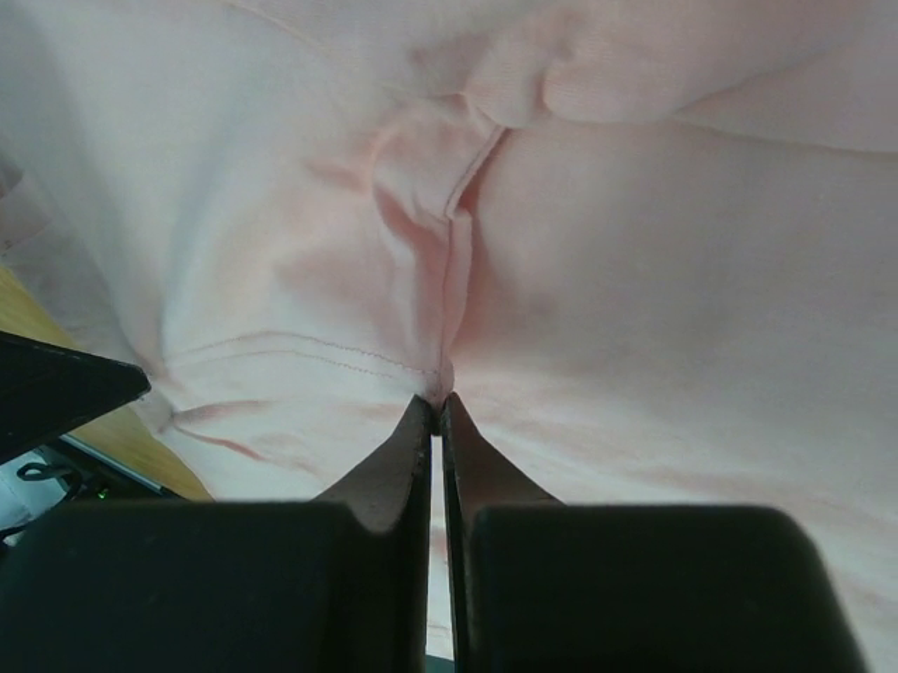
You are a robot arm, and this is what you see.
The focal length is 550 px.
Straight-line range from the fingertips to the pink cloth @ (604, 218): 65 millimetres.
